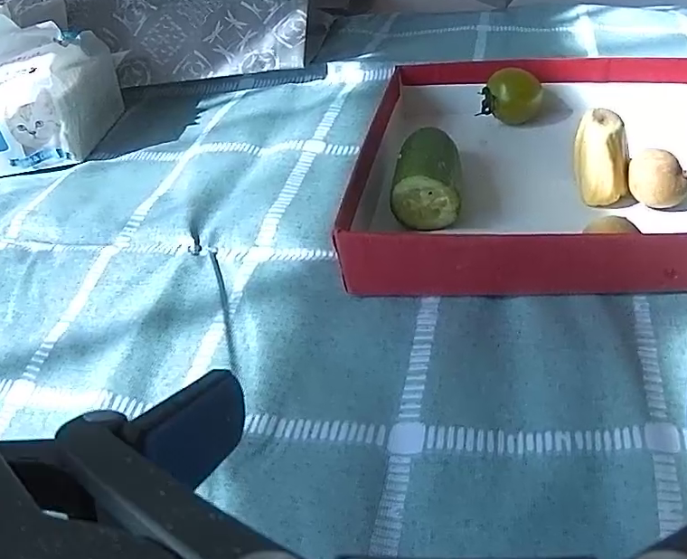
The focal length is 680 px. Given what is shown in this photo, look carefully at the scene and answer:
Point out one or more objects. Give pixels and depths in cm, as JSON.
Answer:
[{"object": "grey patterned bag", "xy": [173, 0], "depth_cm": 49.7}, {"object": "small tan fruit", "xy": [656, 178], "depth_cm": 29.1}, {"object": "red tray", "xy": [661, 262], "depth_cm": 24.8}, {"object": "green tomato", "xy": [513, 95], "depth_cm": 37.5}, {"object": "tissue pack", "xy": [23, 113], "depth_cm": 42.0}]

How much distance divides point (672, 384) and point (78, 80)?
0.415 meters

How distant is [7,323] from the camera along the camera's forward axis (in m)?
0.320

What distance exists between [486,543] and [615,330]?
0.106 m

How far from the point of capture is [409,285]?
0.284 meters

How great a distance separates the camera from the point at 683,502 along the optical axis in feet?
0.615

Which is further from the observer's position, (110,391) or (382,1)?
(382,1)

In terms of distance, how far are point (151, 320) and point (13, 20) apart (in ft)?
0.891

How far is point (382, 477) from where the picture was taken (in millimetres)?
221

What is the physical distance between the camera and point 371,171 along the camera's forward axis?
1.097 ft

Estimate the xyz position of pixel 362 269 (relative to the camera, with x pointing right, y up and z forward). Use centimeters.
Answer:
(0.8, 0.4, 28.2)

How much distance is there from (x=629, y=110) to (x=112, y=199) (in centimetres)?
32.1

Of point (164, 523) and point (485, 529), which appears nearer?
point (164, 523)

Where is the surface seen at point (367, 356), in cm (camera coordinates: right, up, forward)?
(0.9, -3.0, 26.6)

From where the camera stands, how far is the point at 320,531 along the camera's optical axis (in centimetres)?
20.7

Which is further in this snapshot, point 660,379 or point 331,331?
point 331,331

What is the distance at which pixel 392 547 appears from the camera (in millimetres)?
198

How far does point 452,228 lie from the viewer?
318mm
